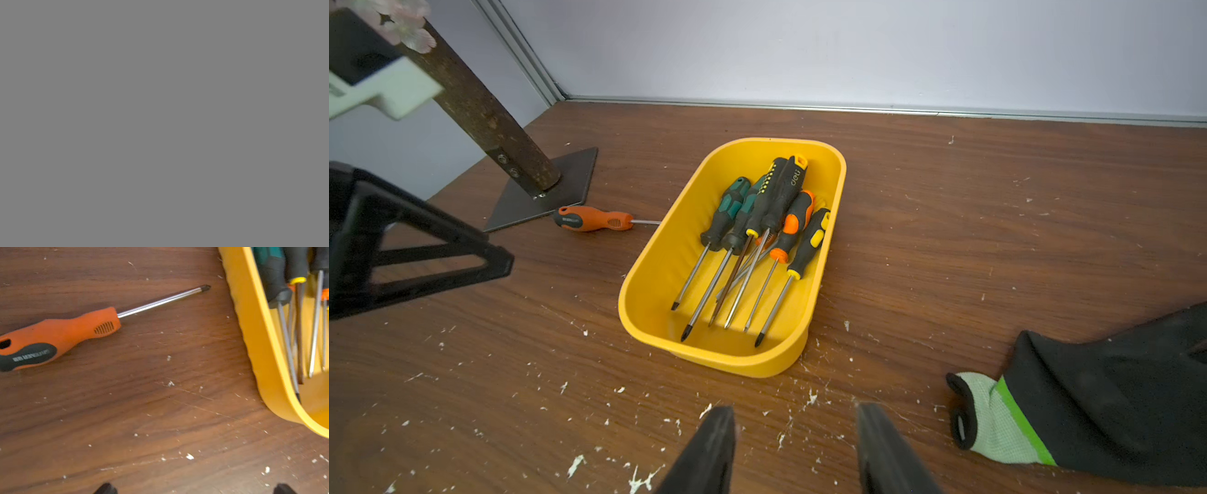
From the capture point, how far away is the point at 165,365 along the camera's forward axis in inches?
8.15

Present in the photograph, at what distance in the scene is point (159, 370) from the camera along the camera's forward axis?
0.206 metres

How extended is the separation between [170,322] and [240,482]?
0.162m

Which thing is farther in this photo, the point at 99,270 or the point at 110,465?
the point at 99,270

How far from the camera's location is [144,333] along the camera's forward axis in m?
0.210

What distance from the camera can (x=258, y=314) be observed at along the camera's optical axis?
156mm

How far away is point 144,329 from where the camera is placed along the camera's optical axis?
210 millimetres

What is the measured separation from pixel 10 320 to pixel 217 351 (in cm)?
19.0

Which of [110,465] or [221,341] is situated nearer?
[110,465]

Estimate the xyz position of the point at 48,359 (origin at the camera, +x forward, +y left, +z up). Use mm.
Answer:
(185, 92, 9)

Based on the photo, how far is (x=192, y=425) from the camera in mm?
201

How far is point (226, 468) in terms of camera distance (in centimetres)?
19.8

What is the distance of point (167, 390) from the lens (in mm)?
204

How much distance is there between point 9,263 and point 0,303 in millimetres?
36

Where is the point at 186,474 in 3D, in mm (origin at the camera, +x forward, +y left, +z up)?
(196, -22, -90)

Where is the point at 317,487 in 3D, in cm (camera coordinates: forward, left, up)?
(20.1, -16.0, -11.4)

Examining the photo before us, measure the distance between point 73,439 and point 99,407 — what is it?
0.032 metres

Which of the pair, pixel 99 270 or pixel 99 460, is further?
pixel 99 270

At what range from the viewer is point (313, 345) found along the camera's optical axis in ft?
0.674

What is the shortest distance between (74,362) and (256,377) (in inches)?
7.00

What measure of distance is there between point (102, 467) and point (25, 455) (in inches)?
2.42
